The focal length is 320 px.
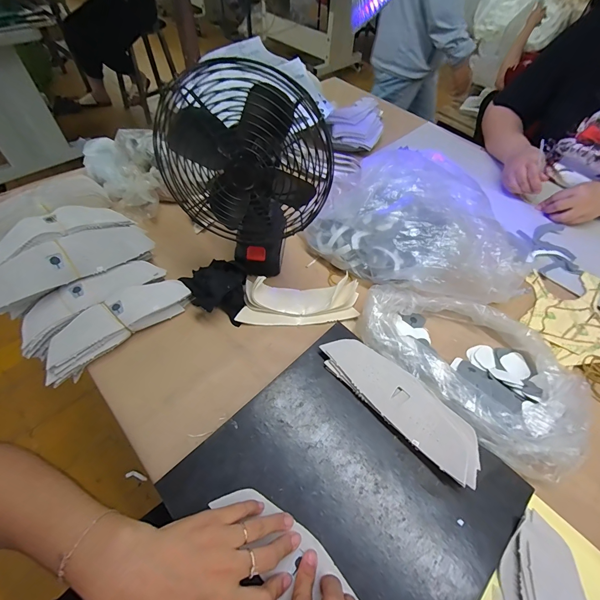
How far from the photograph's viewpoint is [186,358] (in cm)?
46.4

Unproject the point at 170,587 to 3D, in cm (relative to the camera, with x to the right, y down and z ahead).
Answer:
(-9.9, 21.9, 24.4)

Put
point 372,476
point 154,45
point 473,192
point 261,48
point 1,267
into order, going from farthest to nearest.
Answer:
point 154,45, point 261,48, point 473,192, point 1,267, point 372,476

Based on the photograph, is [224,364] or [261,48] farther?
[261,48]

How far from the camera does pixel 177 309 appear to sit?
49.4 cm

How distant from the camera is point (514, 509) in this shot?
0.346 m

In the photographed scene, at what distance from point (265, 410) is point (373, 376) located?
143 millimetres

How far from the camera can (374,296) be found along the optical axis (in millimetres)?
470

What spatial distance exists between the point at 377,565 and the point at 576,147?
0.841m

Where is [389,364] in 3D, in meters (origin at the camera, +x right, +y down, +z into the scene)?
(0.117, 0.085, 0.420)

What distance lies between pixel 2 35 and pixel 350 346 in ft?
5.861

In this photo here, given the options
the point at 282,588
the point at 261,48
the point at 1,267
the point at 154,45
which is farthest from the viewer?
the point at 154,45

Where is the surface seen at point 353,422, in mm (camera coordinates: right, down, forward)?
(65, 152, 395)

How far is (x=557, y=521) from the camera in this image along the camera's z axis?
0.360 metres

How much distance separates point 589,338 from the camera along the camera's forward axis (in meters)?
0.494

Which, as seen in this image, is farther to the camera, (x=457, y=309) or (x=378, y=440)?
(x=457, y=309)

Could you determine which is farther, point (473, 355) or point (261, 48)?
point (261, 48)

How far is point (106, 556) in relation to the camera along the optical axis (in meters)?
0.248

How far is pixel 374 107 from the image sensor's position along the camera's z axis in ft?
2.628

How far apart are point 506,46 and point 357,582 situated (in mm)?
2328

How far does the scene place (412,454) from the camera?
1.235 feet

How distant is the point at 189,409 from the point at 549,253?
68.0 centimetres

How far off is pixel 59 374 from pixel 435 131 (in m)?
0.938
